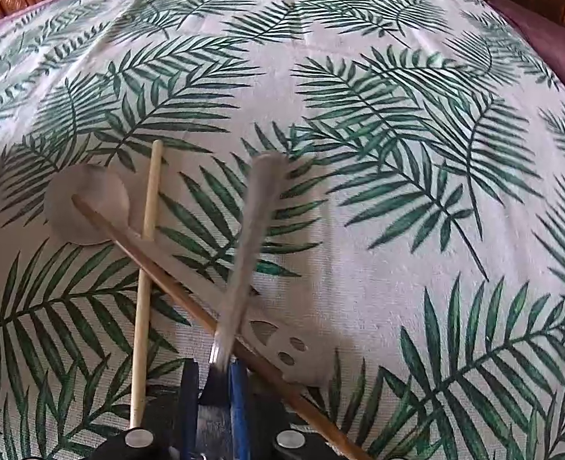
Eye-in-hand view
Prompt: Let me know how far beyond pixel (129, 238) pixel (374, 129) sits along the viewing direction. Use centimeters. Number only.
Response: 4.4

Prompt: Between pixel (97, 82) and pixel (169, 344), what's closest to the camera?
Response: pixel (169, 344)

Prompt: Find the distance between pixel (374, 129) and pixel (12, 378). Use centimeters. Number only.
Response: 23.2

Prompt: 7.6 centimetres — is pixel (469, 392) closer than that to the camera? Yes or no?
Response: No

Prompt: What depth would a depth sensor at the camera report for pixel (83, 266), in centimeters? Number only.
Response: 14.7

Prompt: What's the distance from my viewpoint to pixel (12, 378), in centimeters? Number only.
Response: 11.5

